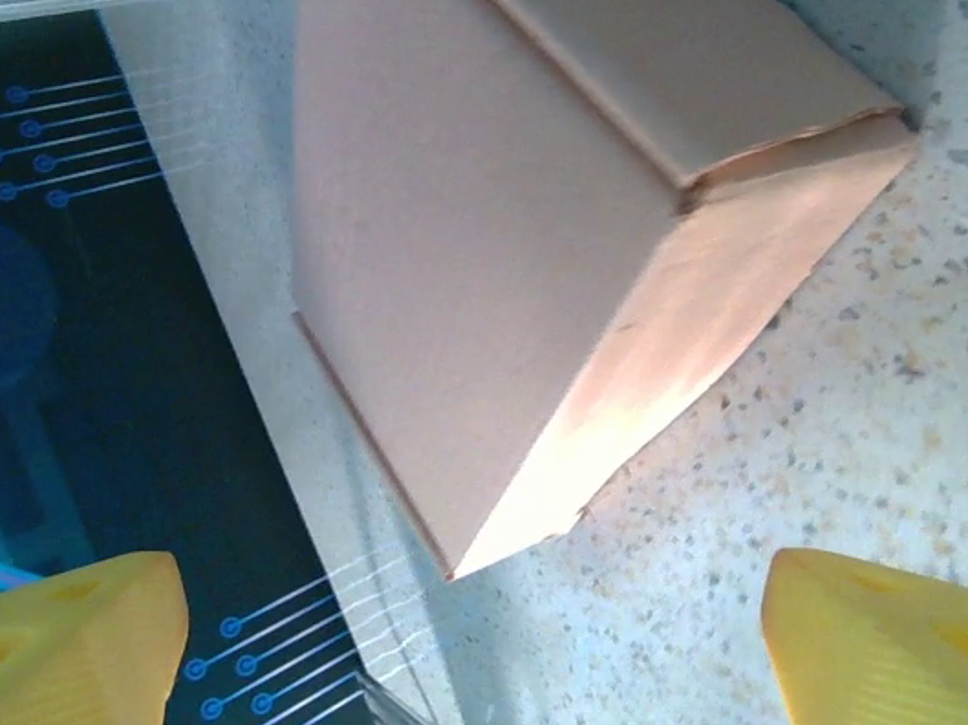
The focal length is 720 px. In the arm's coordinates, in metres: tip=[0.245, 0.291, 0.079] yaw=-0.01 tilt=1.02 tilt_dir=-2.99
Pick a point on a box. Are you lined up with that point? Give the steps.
Box: at (516, 187)
Going straight down, the gripper lands at: (790, 416)
Offset right in the image ≈ -0.027 m
Offset up in the image ≈ 0.041 m
Image right, in the arm's axes = (cos(yaw), sin(yaw)) = (cos(-0.01), sin(-0.01)) = (1.000, -0.010)
Image up, in the arm's axes = (-sin(yaw), cos(yaw)) = (0.010, 1.000)
Move = offset right × image right + offset up × image up = -0.027 × (1.000, -0.010) + 0.041 × (0.010, 1.000) = (-0.027, 0.041) m
New position = tip + move = (0.245, 0.291) + (-0.027, 0.041) = (0.218, 0.332) m
Distance to move = √((-0.027)² + 0.041²) = 0.049 m
Lined up (within 0.02 m)? 0.049 ≥ 0.02, so no
